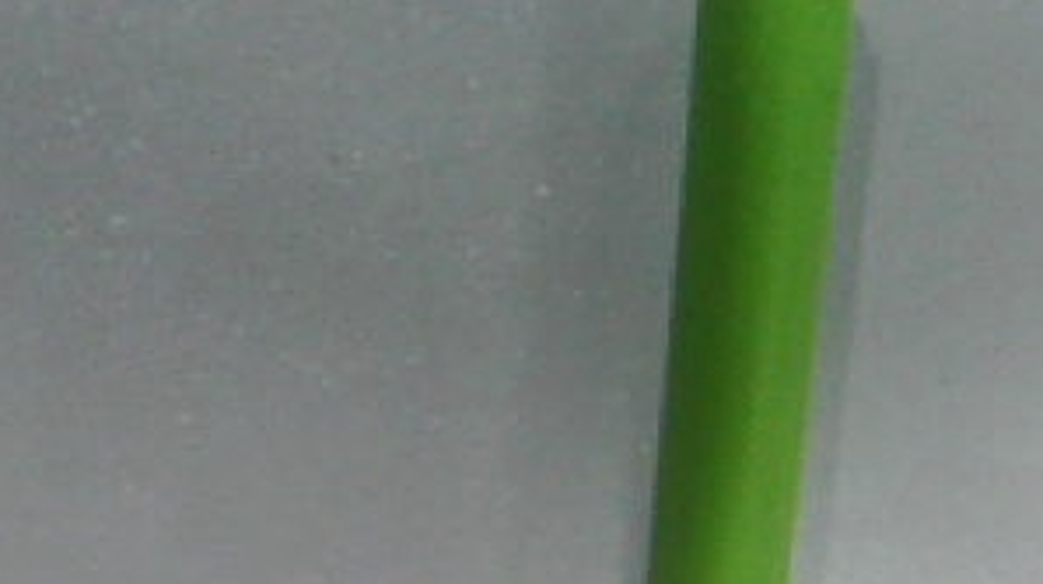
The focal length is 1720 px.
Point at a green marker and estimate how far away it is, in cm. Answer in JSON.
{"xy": [775, 12], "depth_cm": 16.8}
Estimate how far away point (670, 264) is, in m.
0.188
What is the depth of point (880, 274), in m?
0.187
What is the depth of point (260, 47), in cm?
18.8
